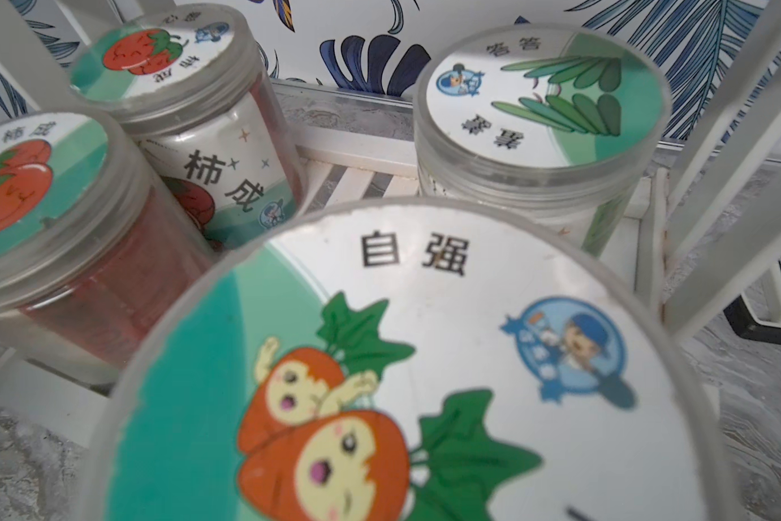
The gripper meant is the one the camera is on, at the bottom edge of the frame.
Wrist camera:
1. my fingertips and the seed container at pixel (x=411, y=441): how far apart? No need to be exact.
Roughly 4cm.
